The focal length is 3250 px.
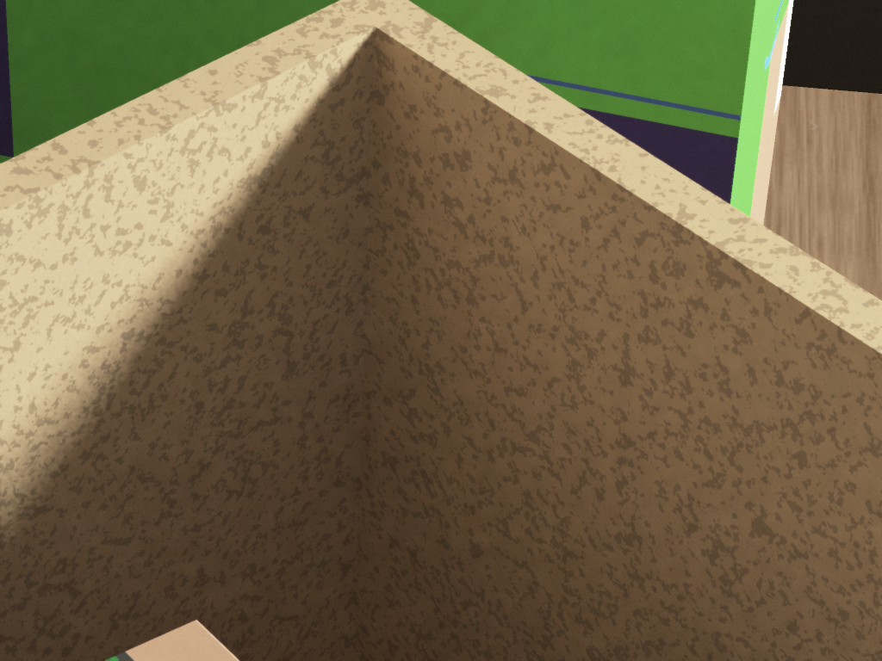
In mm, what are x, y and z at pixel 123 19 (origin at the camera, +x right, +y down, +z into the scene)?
(-59, -58, 602)

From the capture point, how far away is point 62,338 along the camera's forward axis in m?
0.504

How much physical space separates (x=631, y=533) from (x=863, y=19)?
1.702 ft

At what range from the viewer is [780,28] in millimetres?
617

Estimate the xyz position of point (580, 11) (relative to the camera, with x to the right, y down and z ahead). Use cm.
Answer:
(2.5, -5.6, 57.4)

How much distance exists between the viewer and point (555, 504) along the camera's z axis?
0.539 m

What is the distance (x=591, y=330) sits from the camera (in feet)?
1.678

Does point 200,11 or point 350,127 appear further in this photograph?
point 200,11

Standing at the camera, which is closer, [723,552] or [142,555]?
[723,552]

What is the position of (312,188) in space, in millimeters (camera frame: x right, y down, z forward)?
(-21, -23, 529)

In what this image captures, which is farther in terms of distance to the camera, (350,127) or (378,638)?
(378,638)

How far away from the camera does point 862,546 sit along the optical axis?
484mm

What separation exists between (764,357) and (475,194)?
0.203ft

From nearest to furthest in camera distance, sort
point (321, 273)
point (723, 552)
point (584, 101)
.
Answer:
point (723, 552) < point (321, 273) < point (584, 101)

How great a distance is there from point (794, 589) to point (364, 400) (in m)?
0.101

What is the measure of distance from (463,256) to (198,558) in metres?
0.075

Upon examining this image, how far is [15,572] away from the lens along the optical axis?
525 mm

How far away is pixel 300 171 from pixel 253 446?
0.055 meters

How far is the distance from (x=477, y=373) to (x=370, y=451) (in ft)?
0.139

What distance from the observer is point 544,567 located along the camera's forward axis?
550 millimetres

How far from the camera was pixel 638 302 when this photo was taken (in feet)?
1.638

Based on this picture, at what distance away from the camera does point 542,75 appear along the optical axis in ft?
1.919

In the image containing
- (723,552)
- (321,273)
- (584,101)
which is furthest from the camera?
(584,101)
